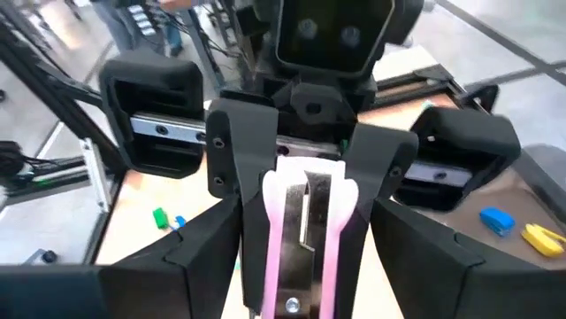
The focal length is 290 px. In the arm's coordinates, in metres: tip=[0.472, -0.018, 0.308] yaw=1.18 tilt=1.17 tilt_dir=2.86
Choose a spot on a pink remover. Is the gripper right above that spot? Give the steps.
Pink remover: pixel (305, 212)
Spot straight below the gripper: (309, 207)
Gap right in the picture ≈ 0.001 m
Gap up in the picture ≈ -0.013 m
Picture right, in the arm's axes = (cos(yaw), sin(yaw)) = (cos(1.18), sin(1.18)) = (0.381, 0.925)
Picture up, in the arm's axes = (-sin(yaw), cos(yaw)) = (-0.925, 0.381)
Move = gap right * picture right + gap up * picture up = 0.001 * (0.381, 0.925) + (-0.013) * (-0.925, 0.381) = (0.012, -0.004) m
Goal = tip + move = (0.472, -0.018) + (0.012, -0.004) = (0.484, -0.022) m
Distance to move = sqrt(0.012^2 + (-0.004)^2) = 0.013 m
Lined up (within 0.02 m)? 0.013 < 0.02, so yes
